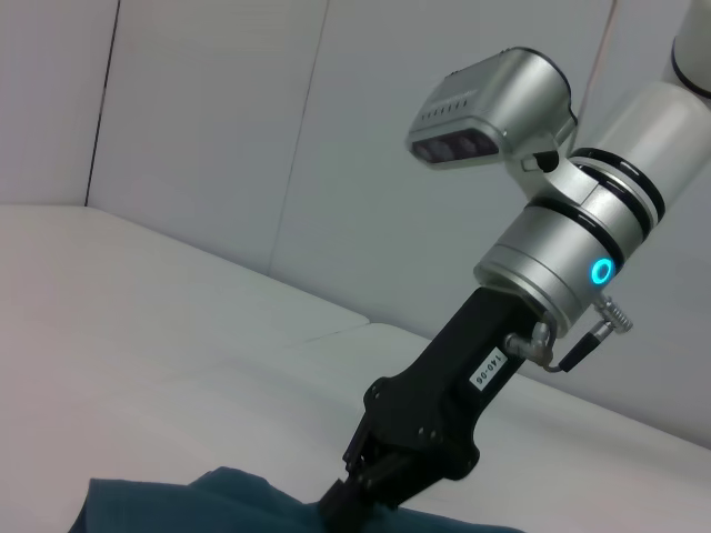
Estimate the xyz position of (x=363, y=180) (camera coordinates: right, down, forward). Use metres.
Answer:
(0.023, -0.131, 0.976)

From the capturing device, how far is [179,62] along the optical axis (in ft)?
3.610

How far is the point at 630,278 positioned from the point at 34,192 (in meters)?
0.901

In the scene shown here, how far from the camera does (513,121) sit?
373mm

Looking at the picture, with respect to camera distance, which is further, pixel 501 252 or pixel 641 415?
pixel 641 415

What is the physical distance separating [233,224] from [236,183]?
6.6cm

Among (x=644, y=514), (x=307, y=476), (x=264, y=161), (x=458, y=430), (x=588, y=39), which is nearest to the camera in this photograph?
(x=458, y=430)

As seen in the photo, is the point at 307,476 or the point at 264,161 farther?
the point at 264,161

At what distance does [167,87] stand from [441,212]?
0.514 m

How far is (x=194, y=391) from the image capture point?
58.5cm

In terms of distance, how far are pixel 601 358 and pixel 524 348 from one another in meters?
0.512

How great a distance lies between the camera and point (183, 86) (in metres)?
1.102

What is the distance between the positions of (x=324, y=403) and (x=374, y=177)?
0.429m

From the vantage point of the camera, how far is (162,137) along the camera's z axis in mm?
1129

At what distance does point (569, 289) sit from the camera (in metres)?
0.390

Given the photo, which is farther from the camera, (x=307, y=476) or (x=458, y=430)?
(x=307, y=476)

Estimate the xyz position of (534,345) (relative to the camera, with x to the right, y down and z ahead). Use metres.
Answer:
(0.107, 0.043, 0.390)

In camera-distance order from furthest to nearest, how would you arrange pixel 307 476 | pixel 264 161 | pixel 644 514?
pixel 264 161 > pixel 644 514 > pixel 307 476

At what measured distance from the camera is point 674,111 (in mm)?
404

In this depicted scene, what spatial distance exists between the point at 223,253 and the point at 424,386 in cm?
75.5

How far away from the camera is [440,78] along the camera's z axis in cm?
91.3

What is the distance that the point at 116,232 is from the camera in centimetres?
107.0

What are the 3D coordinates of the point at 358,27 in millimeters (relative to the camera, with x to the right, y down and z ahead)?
(14, -345, 962)
